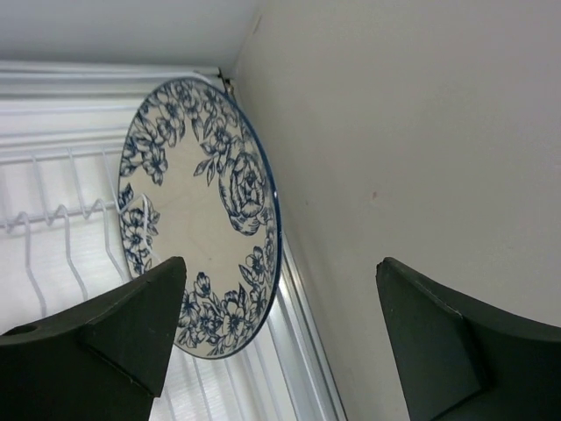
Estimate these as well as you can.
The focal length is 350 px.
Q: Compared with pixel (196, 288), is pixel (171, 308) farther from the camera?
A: nope
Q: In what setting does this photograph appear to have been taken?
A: It appears to have been taken inside a white wire rack with a plain, smooth wall beside it, resembling a dishwasher.
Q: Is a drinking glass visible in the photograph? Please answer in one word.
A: No
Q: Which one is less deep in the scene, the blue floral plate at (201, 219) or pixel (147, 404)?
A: pixel (147, 404)
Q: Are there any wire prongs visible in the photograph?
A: Yes, there are wire prongs visible on the left side.
